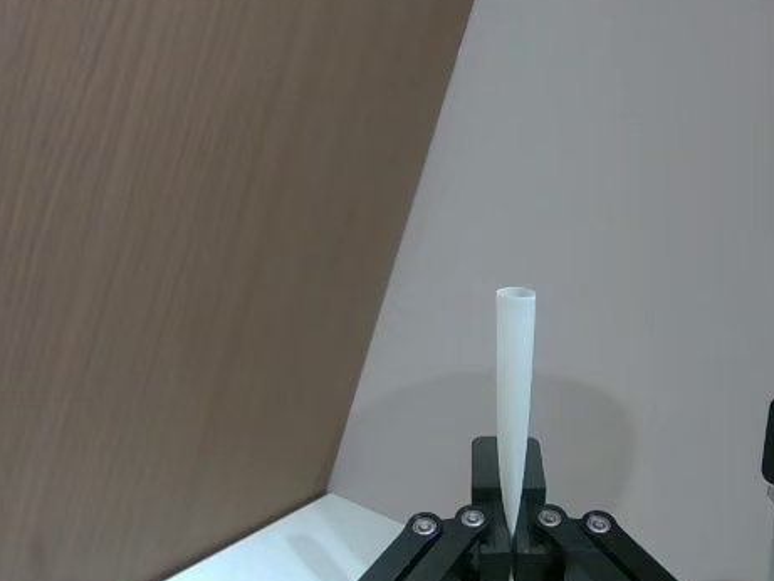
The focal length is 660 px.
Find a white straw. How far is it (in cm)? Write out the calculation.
Position in the image: (512, 301)
Edge pixels: (516, 287), (516, 523)
Size in pixels = 523 - 287 = 236 px
Physical size ≈ 5.6 cm
Depth = focal length * physical size / size in pixels = 660 * 5.6 / 236 = 15.7 cm
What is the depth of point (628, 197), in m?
0.715
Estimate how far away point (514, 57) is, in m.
0.739
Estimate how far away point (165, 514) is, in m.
0.529
